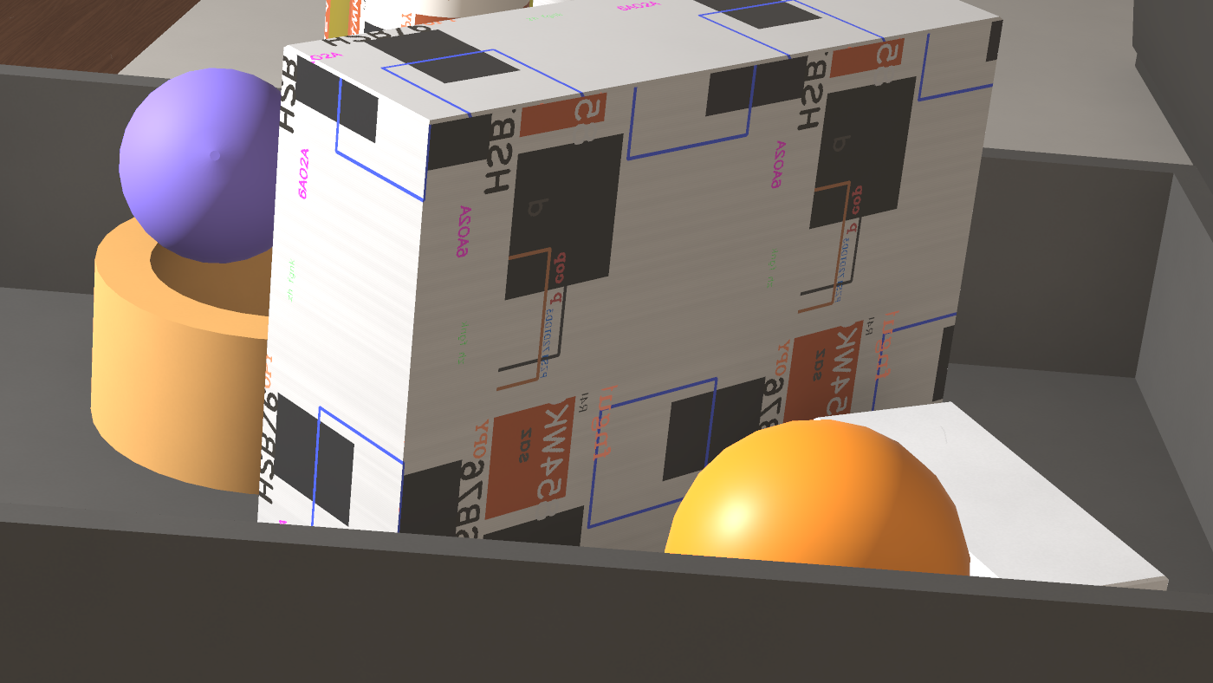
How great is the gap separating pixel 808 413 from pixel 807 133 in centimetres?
8.9

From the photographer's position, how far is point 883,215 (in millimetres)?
818

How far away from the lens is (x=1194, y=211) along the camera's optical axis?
0.901 m

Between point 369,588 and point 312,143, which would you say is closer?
point 369,588

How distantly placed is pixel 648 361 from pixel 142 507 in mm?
149

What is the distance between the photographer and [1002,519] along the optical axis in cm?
76.5

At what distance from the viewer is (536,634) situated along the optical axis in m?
0.660

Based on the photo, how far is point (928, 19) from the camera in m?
0.810

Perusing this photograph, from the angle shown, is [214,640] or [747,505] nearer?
[214,640]

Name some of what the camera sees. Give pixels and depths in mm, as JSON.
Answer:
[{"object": "ball", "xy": [204, 165], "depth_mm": 825}]

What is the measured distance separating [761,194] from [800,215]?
0.72 inches

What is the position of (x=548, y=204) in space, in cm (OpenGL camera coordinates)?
(-1.5, 3.4, -73.1)

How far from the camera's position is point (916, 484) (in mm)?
713

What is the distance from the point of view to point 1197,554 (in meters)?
0.847

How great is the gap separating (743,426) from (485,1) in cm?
22.1

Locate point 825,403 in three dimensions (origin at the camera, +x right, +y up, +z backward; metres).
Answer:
(0.062, -0.018, -0.832)

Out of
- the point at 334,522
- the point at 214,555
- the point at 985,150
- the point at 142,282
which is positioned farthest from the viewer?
the point at 985,150

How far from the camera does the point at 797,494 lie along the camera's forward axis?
703mm
